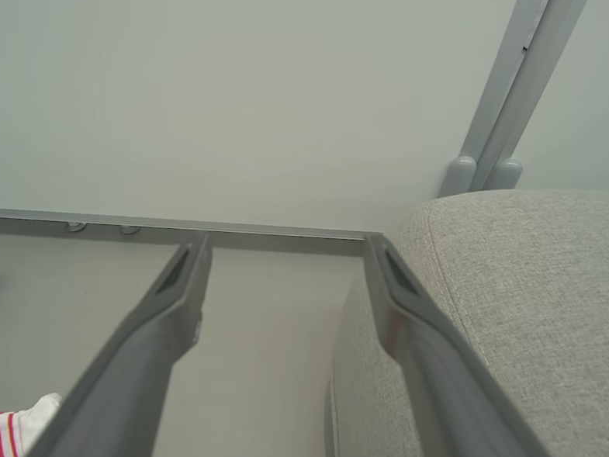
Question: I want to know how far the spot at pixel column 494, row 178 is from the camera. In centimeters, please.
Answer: 60.1 centimetres

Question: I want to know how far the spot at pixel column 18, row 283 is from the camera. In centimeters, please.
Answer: 60.8 centimetres

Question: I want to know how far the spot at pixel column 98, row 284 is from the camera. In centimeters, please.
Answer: 62.6 centimetres

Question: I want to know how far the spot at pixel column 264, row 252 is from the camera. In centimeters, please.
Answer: 72.7 centimetres

